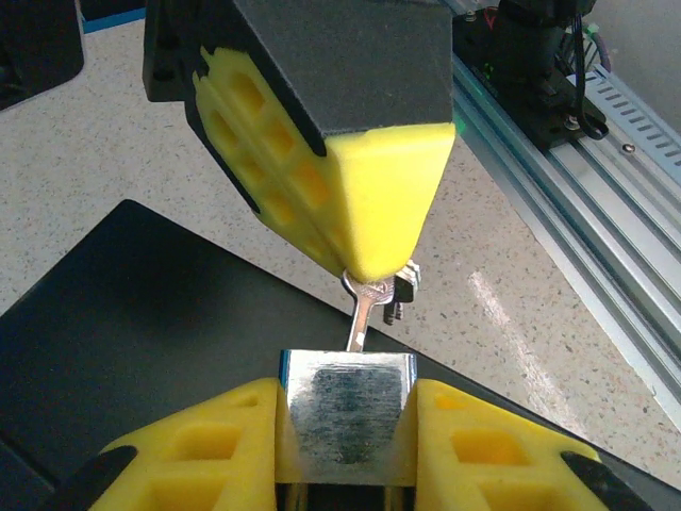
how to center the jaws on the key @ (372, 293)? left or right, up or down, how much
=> Right 0.6 cm / up 1.7 cm.
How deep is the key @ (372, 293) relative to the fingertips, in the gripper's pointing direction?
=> 2.0 cm.
